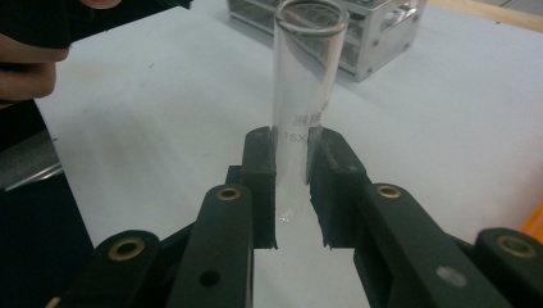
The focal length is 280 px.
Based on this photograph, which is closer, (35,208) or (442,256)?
(442,256)

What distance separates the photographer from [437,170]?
214 mm

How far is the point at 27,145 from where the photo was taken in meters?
1.193

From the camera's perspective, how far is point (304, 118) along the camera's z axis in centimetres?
7.6

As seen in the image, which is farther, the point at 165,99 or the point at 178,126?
the point at 165,99

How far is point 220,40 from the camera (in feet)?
1.242

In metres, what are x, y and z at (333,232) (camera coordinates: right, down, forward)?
(0.018, 0.023, 0.082)

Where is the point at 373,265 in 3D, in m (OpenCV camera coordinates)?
(0.026, 0.028, 0.070)

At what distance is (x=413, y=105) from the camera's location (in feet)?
0.866

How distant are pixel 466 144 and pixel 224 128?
0.686 ft

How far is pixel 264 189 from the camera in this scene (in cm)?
7.7

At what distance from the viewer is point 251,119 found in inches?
10.60

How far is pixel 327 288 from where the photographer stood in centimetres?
16.6

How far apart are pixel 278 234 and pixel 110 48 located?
0.366 m

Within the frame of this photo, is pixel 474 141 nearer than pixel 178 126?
Yes

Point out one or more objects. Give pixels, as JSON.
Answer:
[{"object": "clear glass test tube", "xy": [307, 77]}]

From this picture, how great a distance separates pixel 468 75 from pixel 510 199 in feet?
0.501

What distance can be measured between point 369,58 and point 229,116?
0.500 ft
